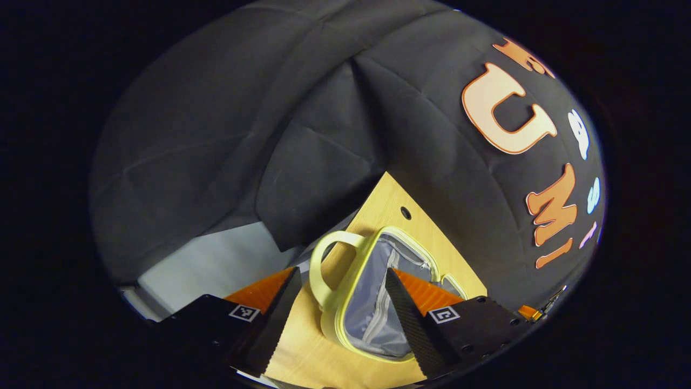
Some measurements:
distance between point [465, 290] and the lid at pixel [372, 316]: 67 cm
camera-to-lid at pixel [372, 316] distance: 23 cm
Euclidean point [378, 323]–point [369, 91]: 74 cm
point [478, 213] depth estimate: 55 cm
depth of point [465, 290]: 55 cm
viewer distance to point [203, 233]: 74 cm
